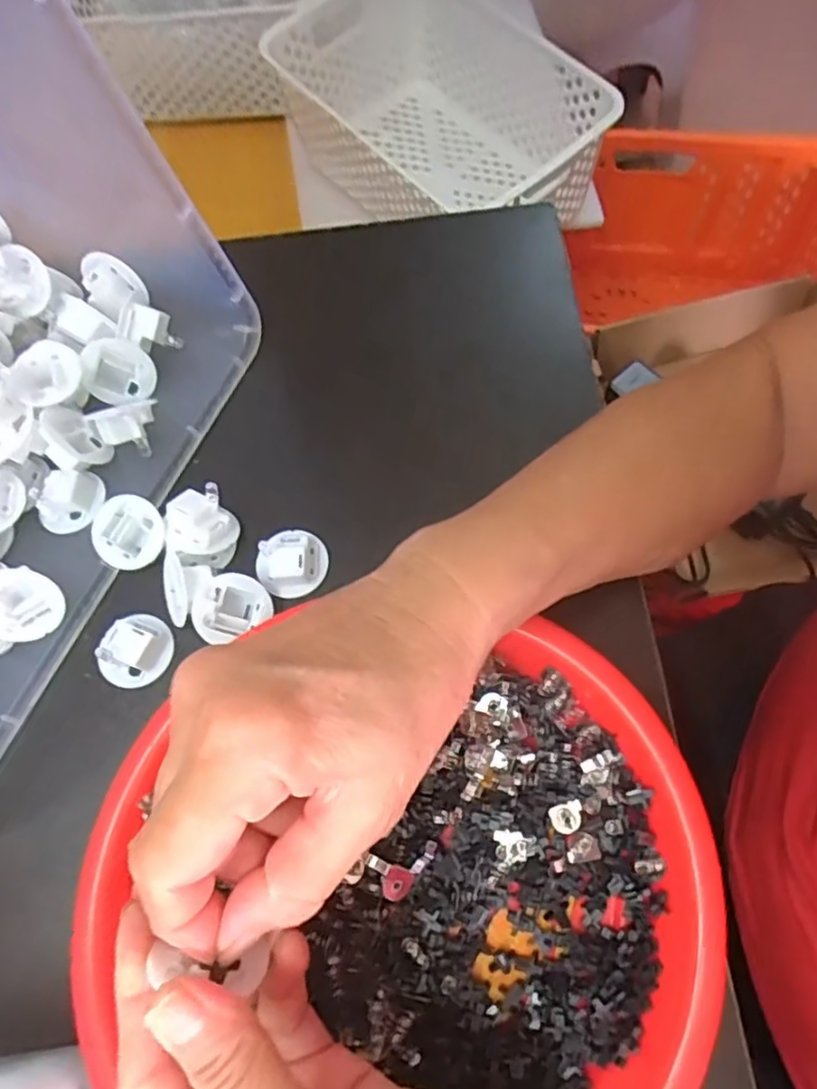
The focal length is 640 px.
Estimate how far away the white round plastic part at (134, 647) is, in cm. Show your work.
Opposite edges: (94, 651), (174, 650)
Physical span ≈ 3.5 cm
Apparent span = √((174 - 94)² + (651 - 650)²) = 80 px
Distance from the camera = focal length × physical span / apparent span = 640 × 3.5 / 80 = 28.0 cm
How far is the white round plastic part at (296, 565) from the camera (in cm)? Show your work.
Opposite edges: (255, 565), (329, 565)
Physical span ≈ 3.4 cm
Apparent span = 329 - 255 = 74 px
Distance from the camera = focal length × physical span / apparent span = 640 × 3.4 / 74 = 29.4 cm
